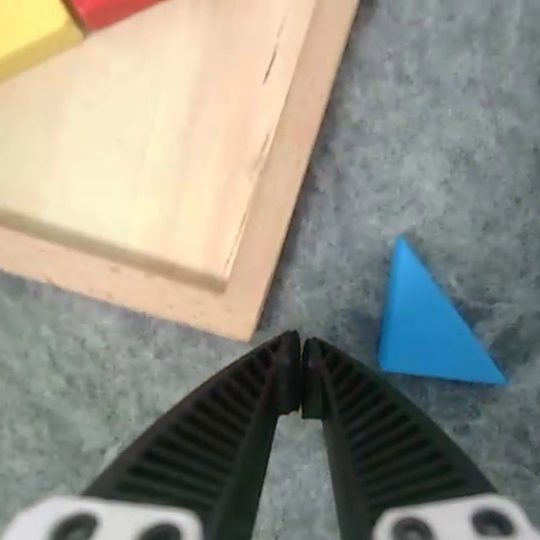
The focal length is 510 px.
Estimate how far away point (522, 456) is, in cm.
14.1
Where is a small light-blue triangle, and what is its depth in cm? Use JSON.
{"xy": [426, 340], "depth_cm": 13.1}
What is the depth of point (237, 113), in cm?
12.9
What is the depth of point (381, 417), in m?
0.100
